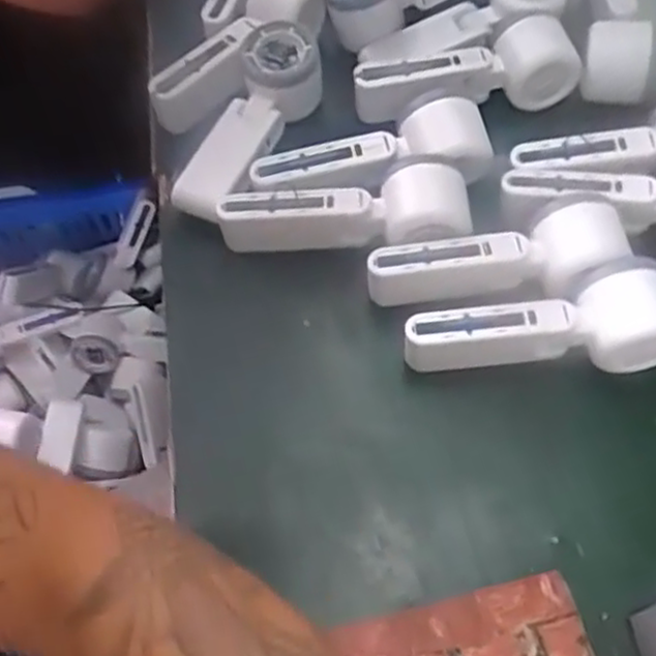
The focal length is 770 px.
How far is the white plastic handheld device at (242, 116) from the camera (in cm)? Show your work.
Edge pixels: (304, 28), (207, 221)
True size ≈ 15.9 cm
Size in pixels = √((304 − 207)² + (221 − 28)²) = 216 px
Depth = focal length × true size ÷ size in pixels = 770 × 15.9 ÷ 216 = 56.7 cm
